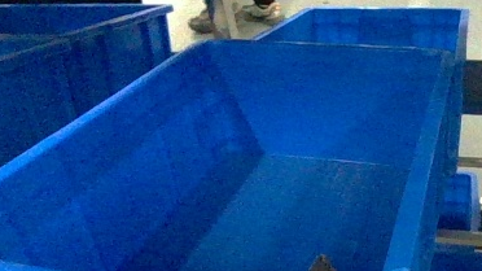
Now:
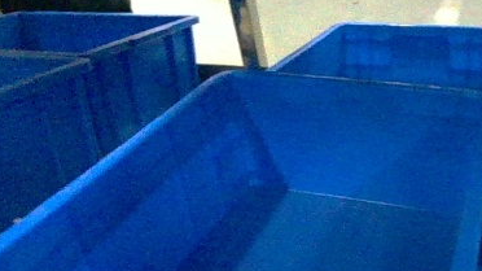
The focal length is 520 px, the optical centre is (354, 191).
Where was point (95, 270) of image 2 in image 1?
[85, 210]
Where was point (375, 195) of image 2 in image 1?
[345, 155]
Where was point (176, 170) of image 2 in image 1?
[158, 127]
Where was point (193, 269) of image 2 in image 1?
[176, 222]
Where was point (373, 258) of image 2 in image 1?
[345, 208]
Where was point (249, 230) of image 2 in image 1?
[228, 189]
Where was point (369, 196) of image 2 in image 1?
[340, 157]
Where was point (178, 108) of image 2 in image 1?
[158, 69]
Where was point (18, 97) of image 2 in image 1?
[1, 70]
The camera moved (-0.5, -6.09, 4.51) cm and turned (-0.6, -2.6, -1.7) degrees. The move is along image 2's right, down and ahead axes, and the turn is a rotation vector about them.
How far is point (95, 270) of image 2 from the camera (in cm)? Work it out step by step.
In image 1: (85, 210)
Lens distortion: small
Without the rotation = (85, 210) rotated by (0.6, 2.6, 1.7) degrees = (114, 197)
Parallax in y = 197 - 270 = -73 px
Pixels from centre = 197 - 191 = 6 px
Depth = (focal length * move down - pixels from centre * move ahead) / parallax = (520 * (-6.09) - 6 * 4.51) / (-73) = (-3166.8 - 27.06) / (-73) = -3193.86 / (-73) = 43.8 cm
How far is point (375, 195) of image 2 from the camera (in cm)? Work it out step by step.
In image 1: (345, 155)
Lens distortion: small
Without the rotation = (345, 155) rotated by (0.6, 2.6, 1.7) degrees = (370, 150)
Parallax in y = 150 - 195 = -45 px
Pixels from centre = 150 - 191 = -41 px
Depth = (focal length * move down - pixels from centre * move ahead) / parallax = (520 * (-6.09) - (-41) * 4.51) / (-45) = (-3166.8 - (-184.91)) / (-45) = -2981.89 / (-45) = 66.3 cm
